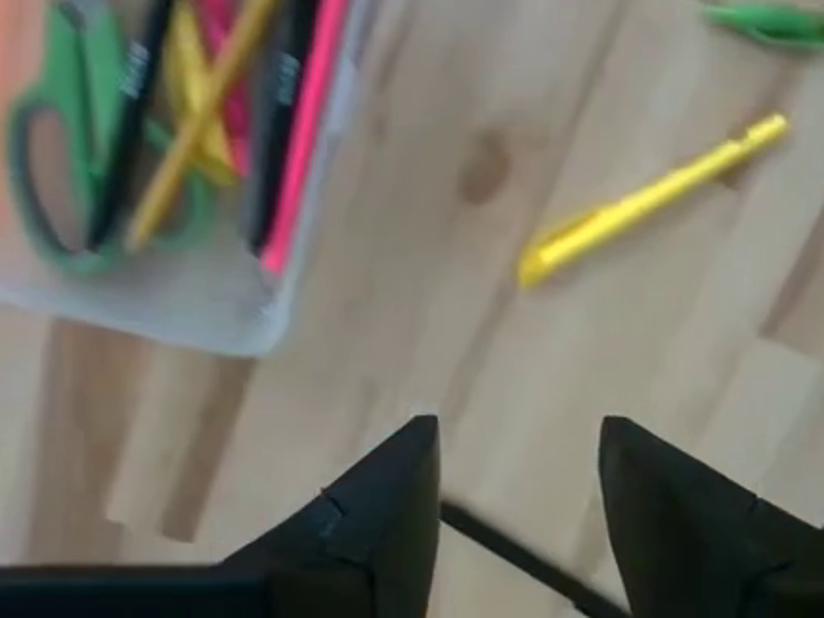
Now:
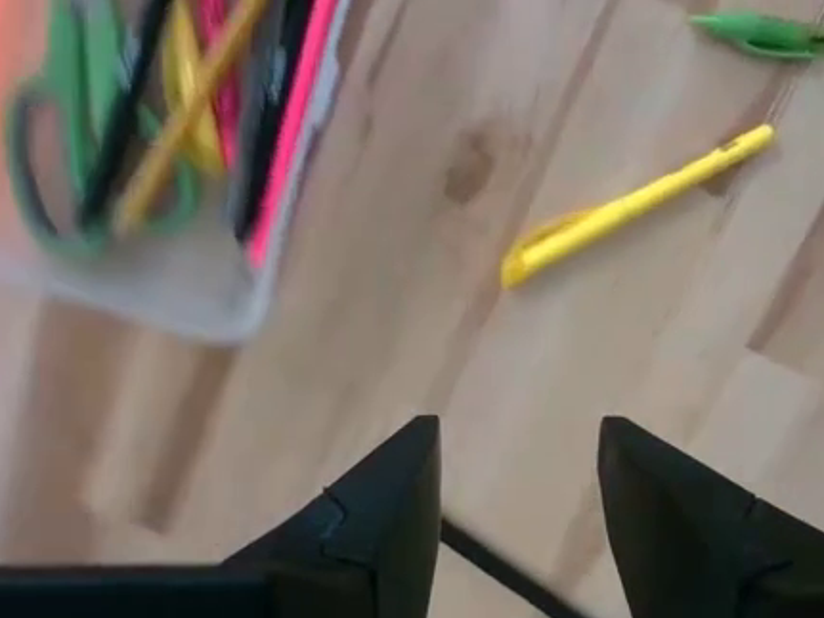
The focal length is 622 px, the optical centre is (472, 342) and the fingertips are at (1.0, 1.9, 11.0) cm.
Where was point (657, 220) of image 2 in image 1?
[673, 213]
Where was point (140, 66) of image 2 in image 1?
[146, 76]
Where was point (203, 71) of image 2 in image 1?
[211, 80]
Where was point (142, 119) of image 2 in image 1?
[149, 131]
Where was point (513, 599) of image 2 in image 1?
[534, 586]
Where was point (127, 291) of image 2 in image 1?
[139, 309]
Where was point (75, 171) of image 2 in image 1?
[81, 186]
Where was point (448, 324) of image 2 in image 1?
[467, 326]
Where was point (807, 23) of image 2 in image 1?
[819, 12]
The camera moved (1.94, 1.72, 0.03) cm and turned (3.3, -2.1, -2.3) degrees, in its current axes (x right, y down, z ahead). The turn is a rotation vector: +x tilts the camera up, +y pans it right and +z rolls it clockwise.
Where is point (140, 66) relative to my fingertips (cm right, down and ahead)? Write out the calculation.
Same point in image 1: (146, 76)
Lens distortion: small
Corrected for the turn = (146, 76) rotated by (-3.3, 2.1, 2.3) degrees = (191, 110)
Shift in x = 191 - 140 = 51 px
Pixels from centre = 191 - 472 = -281 px
Depth = (focal length × move right - pixels from centre × move ahead) / shift = (622 × 1.94 - (-281) × 0.03) / 51 = (1206.68 - (-8.43)) / 51 = 1215.11 / 51 = 23.8 cm
Right of the camera ≈ -12.8 cm
Down from the camera ≈ -10.8 cm
From the fingertips = (right, down, depth) - fingertips = (-12.8, -10.8, 23.8) - (1.0, 1.9, 11.0) = (-13.8, -12.7, 12.8) cm
Between the fingers? no
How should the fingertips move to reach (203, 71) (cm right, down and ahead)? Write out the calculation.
Same point in image 1: (211, 80)
Lens distortion: small
Corrected for the turn = (211, 80) rotated by (-3.3, 2.1, 2.3) degrees = (252, 115)
Shift in x = 252 - 203 = 49 px
Pixels from centre = 252 - 472 = -220 px
Depth = (focal length × move right - pixels from centre × move ahead) / shift = (622 × 1.94 - (-220) × 0.03) / 49 = (1206.68 - (-6.6)) / 49 = 1213.28 / 49 = 24.8 cm
Right of the camera ≈ -10.9 cm
Down from the camera ≈ -11.0 cm
From the fingertips = (right, down, depth) - fingertips = (-10.9, -11.0, 24.8) - (1.0, 1.9, 11.0) = (-11.9, -12.9, 13.8) cm
Between the fingers? no
